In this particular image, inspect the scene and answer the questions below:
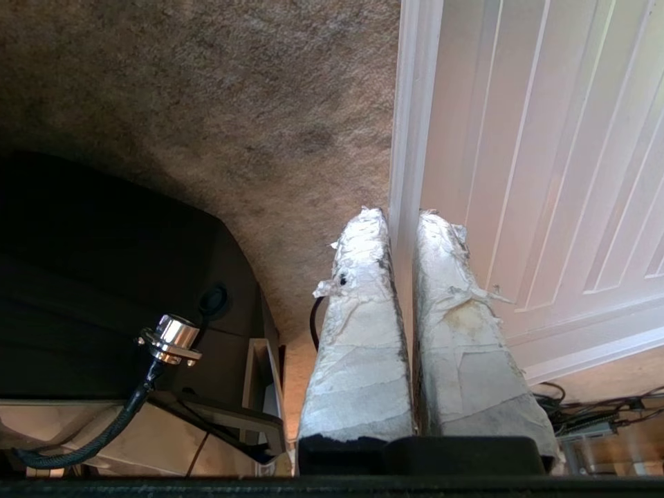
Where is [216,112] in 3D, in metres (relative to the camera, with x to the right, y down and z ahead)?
(-0.095, -0.114, 0.380)

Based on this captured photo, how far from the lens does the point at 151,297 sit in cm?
35.1

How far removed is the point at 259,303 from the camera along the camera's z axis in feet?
1.80

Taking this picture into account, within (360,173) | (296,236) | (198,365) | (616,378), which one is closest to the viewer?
(198,365)

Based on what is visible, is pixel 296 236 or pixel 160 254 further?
pixel 296 236

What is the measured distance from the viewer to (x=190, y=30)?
32.2 centimetres

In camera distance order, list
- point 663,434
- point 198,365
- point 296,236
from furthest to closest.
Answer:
point 663,434
point 296,236
point 198,365

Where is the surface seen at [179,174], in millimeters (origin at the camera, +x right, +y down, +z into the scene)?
(-145, -71, 440)

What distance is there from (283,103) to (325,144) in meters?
0.06

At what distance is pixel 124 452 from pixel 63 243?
15.9 cm

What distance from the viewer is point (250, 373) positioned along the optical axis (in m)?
0.50

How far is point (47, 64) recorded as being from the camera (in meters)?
0.35

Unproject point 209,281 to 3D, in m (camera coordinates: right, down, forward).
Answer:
(-0.107, 0.028, 0.402)

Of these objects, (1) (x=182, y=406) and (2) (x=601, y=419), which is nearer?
(1) (x=182, y=406)

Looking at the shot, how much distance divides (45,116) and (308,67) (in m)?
0.23

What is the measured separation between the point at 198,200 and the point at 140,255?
0.363ft

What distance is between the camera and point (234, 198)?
469 mm

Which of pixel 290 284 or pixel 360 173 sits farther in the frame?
pixel 290 284

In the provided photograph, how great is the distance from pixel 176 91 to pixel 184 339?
0.658 feet

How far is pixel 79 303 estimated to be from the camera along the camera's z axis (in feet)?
1.01

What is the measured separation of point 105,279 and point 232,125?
6.32 inches

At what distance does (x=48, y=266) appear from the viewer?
1.073 ft

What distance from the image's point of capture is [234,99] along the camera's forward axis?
1.205 ft
